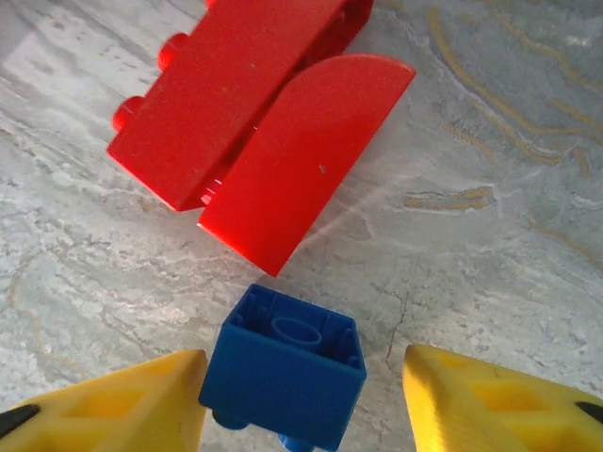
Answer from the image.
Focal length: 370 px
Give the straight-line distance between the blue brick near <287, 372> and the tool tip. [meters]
0.022 metres

